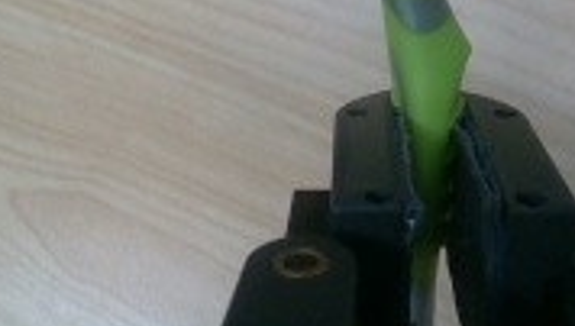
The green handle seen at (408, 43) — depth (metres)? 0.092 m
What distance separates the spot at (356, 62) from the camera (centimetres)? 19.4 cm
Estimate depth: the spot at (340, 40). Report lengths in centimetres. 19.7 cm
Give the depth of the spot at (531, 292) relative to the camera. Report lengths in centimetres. 7.7 cm
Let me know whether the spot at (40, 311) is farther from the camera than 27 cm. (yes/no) no
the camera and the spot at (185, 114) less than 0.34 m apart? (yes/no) yes
